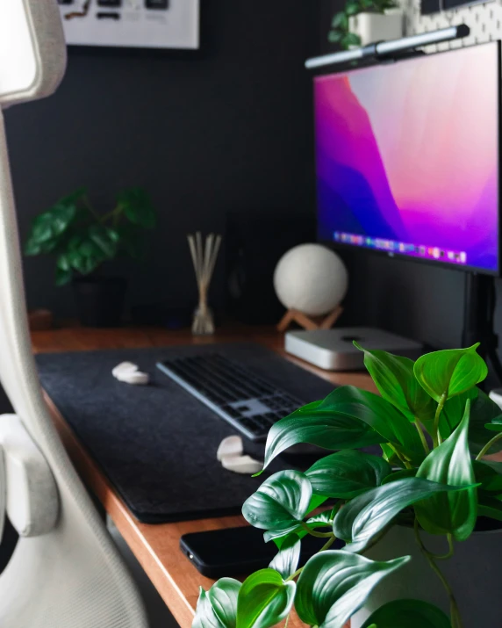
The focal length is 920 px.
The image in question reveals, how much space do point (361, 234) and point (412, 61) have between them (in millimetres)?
375

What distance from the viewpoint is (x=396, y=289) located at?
2018 millimetres

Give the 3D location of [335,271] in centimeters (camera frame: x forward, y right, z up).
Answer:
(194, 18, 9)

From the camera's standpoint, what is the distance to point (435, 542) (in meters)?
0.52

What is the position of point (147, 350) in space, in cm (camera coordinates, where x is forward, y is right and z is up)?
(176, -20, -7)

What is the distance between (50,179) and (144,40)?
1.29ft

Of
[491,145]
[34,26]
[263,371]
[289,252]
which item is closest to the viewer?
[34,26]

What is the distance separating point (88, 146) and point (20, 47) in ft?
3.91

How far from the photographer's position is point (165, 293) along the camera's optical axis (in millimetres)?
2270

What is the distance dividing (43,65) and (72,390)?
1.98 ft

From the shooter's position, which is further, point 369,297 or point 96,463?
point 369,297

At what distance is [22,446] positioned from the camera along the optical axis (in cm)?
113

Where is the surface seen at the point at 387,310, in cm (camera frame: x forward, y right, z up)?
(206, 31, 1)

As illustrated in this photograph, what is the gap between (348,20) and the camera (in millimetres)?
1967

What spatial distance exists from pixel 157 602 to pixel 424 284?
0.93 metres

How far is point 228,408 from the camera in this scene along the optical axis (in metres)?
1.30

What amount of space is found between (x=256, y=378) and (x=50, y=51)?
0.67m

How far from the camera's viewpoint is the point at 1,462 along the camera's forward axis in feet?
3.76

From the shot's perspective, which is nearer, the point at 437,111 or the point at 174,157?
the point at 437,111

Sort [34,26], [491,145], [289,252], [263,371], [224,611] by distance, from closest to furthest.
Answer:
[224,611] → [34,26] → [491,145] → [263,371] → [289,252]

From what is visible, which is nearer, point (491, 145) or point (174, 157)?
point (491, 145)

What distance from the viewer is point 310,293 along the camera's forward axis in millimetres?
1931

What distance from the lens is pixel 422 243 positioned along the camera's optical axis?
1553 mm
